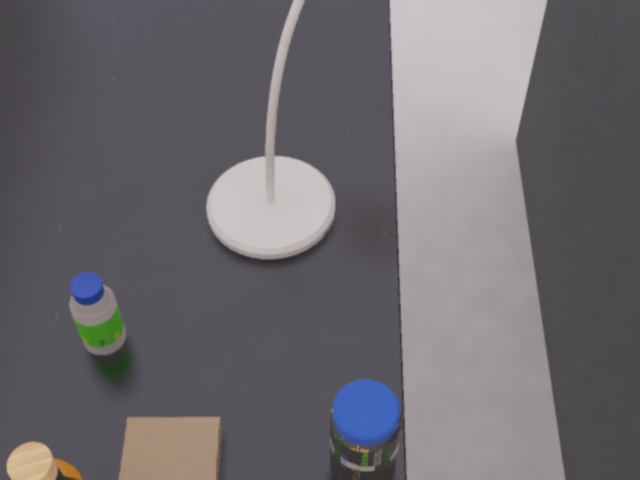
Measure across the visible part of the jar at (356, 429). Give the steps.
Actual size: about 5.9 cm
Opposite edges: (330, 429), (400, 429)
Size in the image = 400 - 330 = 70 px
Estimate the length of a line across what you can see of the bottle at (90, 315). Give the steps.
Actual size: about 4.3 cm
Opposite edges: (75, 321), (117, 305)
Size in the image = sqrt((117 - 75)^2 + (321 - 305)^2) = 45 px
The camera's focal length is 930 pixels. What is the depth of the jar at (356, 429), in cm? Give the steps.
Distance = focal length * actual size / size in the image = 930 * 5.9 / 70 = 78.4 cm
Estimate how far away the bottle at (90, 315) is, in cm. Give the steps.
Distance = focal length * actual size / size in the image = 930 * 4.3 / 45 = 88.9 cm
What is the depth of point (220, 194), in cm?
105.5
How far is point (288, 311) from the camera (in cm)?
97.8
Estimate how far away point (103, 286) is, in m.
0.897
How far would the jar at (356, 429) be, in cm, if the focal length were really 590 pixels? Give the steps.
Distance = focal length * actual size / size in the image = 590 * 5.9 / 70 = 49.7 cm
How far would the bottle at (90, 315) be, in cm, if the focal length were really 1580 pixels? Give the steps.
Distance = focal length * actual size / size in the image = 1580 * 4.3 / 45 = 151.0 cm
